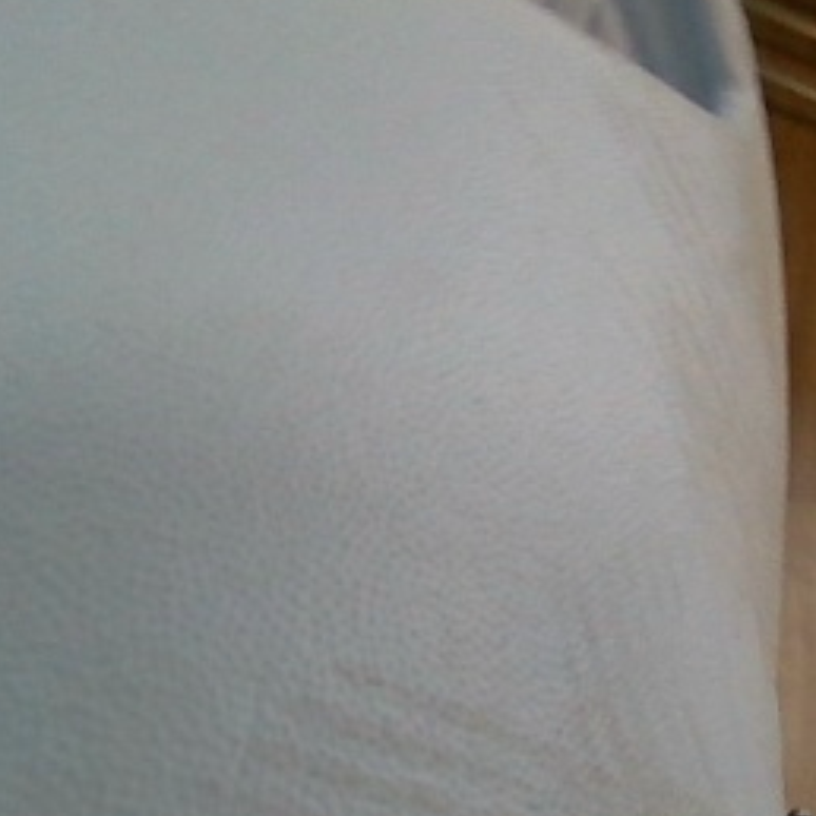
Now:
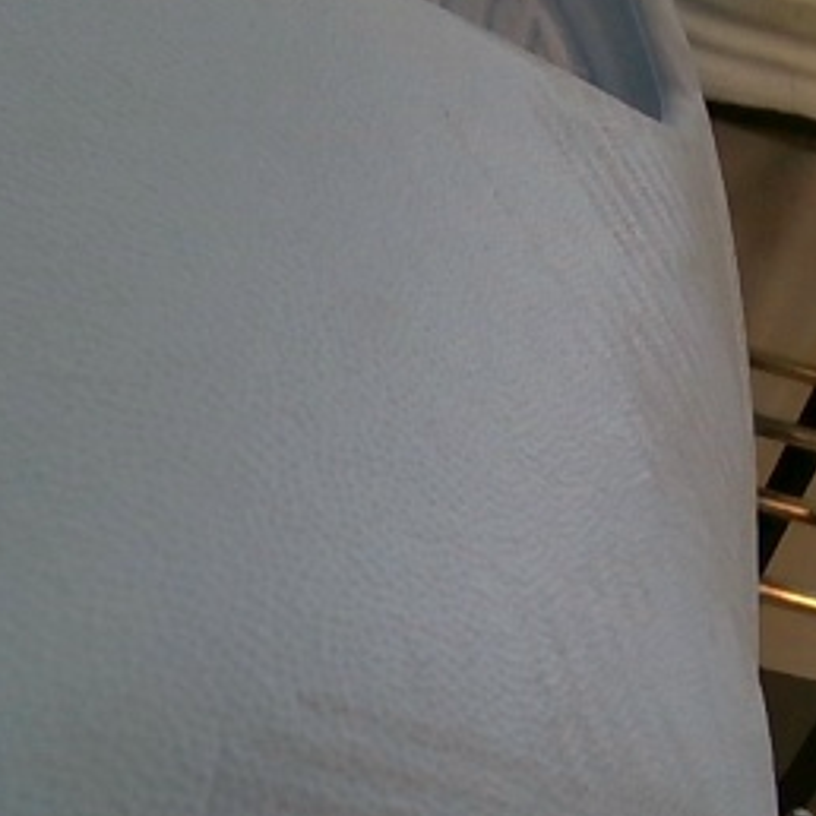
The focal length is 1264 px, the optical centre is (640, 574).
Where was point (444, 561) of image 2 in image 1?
moved
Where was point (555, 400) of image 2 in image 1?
moved
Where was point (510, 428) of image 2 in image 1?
moved
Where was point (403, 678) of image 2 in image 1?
moved
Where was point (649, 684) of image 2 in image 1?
moved
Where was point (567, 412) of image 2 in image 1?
moved
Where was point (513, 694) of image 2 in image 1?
moved
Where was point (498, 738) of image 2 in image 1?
moved
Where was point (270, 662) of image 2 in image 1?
moved
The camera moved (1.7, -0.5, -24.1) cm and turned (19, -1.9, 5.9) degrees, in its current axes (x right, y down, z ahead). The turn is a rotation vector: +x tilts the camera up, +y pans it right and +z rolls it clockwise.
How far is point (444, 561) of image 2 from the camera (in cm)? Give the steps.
In image 1: it moved, so can't triangulate
Depth by eye ≈ 6.5 cm
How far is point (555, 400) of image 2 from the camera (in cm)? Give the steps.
In image 1: it moved, so can't triangulate
Depth by eye ≈ 7.2 cm
